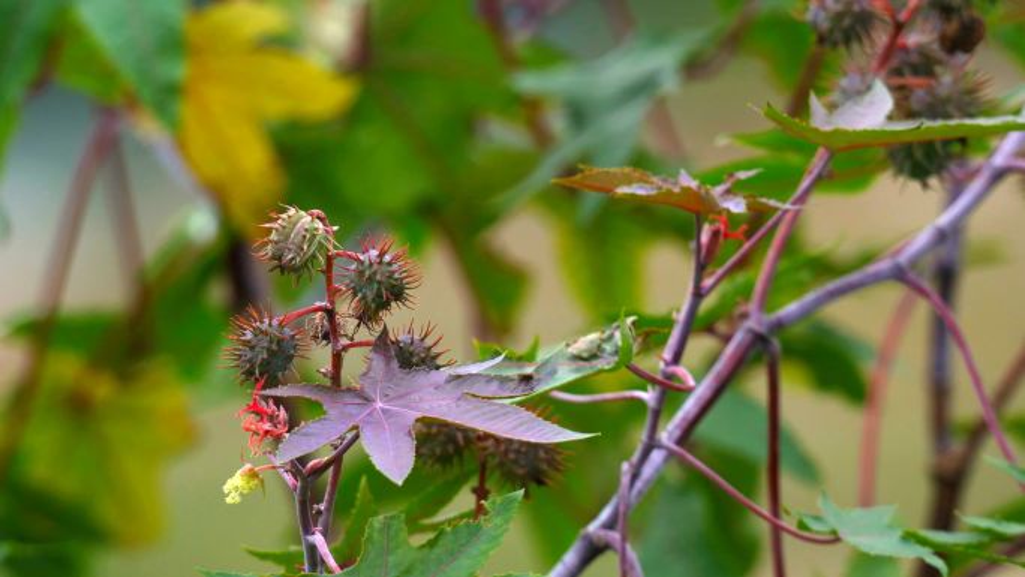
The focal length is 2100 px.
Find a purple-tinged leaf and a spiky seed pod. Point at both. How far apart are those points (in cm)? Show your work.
Purple-tinged leaf: at (408, 405), depth ≈ 61.6 cm
Spiky seed pod: at (378, 282), depth ≈ 62.0 cm
Offset in the image plane ≈ 3.7 cm
Depth offset = 62.0 − 61.6 = 0.4 cm
Distance = √(offset in the image plane² + depth offset²) = √(3.7² + 0.4²) = 3.7 cm
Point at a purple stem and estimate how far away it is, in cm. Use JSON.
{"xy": [968, 363], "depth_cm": 79.1}
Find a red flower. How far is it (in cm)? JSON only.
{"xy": [262, 420], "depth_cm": 60.9}
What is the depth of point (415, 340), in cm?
63.7
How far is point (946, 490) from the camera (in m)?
1.08
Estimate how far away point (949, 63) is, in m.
0.79
